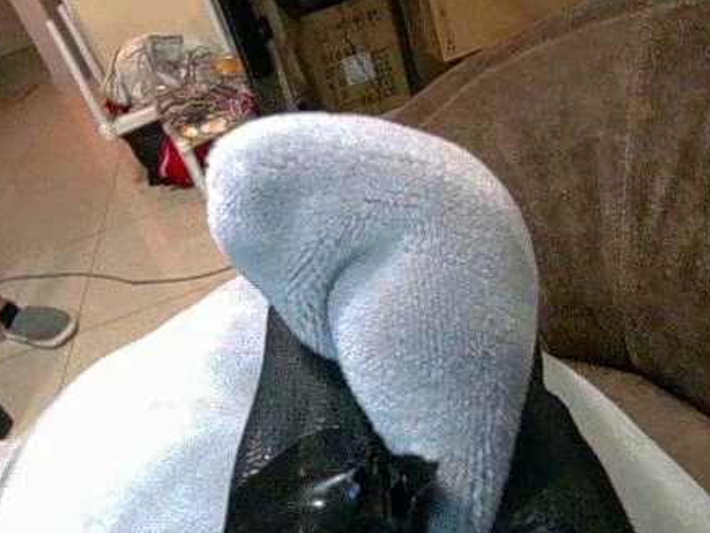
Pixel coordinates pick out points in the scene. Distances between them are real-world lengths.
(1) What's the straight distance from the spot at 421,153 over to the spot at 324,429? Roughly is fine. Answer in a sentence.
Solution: As the crow flies, the spot at 421,153 to the spot at 324,429 is 1 inch.
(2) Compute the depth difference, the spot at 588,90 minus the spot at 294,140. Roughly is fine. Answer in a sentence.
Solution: The camera's distance to the spot at 588,90 is greater than its distance to the spot at 294,140 by 21 inches.
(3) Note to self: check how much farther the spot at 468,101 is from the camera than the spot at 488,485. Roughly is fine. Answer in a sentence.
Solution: The depth of the spot at 468,101 exceeds that of the spot at 488,485 by 23 inches.
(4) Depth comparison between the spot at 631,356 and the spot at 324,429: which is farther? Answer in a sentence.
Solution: Of the two, the spot at 631,356 and the spot at 324,429, the farther is the spot at 631,356.
